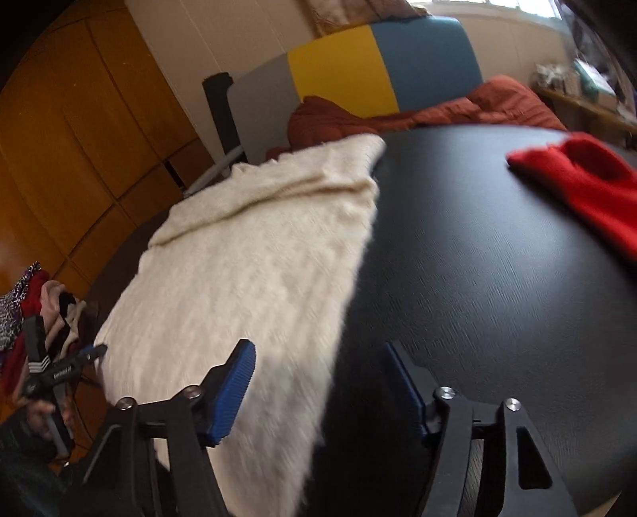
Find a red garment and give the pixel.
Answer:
[581, 186]

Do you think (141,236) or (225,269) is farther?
(141,236)

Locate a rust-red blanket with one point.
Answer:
(457, 107)

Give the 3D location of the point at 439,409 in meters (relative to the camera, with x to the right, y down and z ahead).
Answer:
(0.041, 0.044, 0.067)

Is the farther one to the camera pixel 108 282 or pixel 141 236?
pixel 141 236

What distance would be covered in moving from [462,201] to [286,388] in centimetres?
22.3

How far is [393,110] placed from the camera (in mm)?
727

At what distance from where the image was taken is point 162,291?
0.28 metres

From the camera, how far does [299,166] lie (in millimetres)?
315

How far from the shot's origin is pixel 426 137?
1.078 ft

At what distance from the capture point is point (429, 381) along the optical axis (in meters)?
0.08

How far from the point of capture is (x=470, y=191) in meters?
0.21

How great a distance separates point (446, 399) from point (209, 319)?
0.19m

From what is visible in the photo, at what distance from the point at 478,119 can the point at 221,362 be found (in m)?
0.56

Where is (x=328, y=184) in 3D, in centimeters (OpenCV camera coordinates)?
(1.2, -10.6, 26.6)

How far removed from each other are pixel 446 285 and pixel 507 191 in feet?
0.47

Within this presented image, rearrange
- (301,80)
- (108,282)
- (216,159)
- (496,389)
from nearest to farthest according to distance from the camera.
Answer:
1. (496,389)
2. (108,282)
3. (301,80)
4. (216,159)

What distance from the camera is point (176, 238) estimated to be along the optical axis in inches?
15.15

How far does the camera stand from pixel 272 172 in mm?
339
